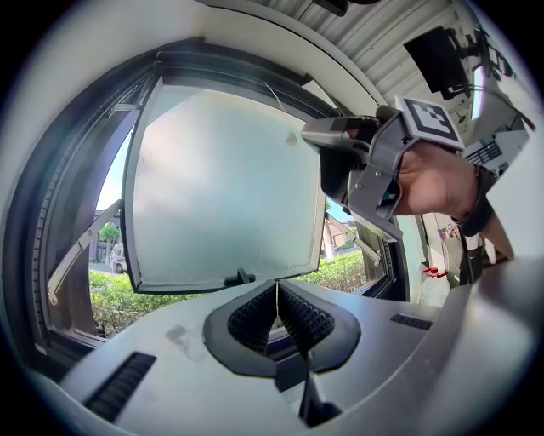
Prompt: How far back from the lens is the spot at (180, 203) (centimetres)? Reply in plain English.
Response: The estimated depth of the spot at (180, 203) from the camera is 36.2 cm.

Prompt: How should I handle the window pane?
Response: Gently, without pressing hard on the pane.

Prompt: What's the depth to the spot near (291, 140) (centimetres)? Reply in plain English.
Response: From the lens, the spot near (291, 140) is about 53.5 cm away.

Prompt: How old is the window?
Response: Can't tell from the photo.

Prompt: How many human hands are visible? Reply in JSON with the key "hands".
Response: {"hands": 1}

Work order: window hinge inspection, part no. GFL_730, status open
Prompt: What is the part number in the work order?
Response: The part number is GFL_730.

